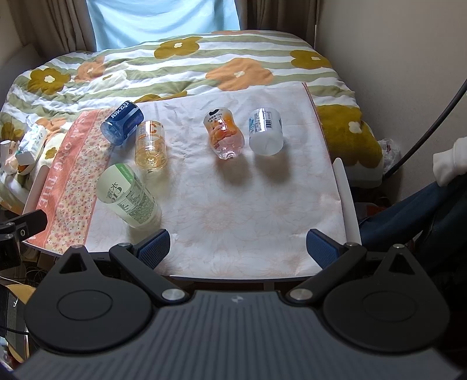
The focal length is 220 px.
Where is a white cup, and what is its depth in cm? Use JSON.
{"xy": [266, 131], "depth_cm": 35.6}
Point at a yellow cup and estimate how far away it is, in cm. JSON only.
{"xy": [151, 145], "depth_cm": 35.3}
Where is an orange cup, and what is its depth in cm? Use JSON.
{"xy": [225, 132], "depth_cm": 35.5}
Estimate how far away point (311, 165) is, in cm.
38.2
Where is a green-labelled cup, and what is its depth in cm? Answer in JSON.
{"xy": [128, 195], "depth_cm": 25.5}
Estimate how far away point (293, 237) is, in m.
0.32
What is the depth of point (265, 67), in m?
0.89
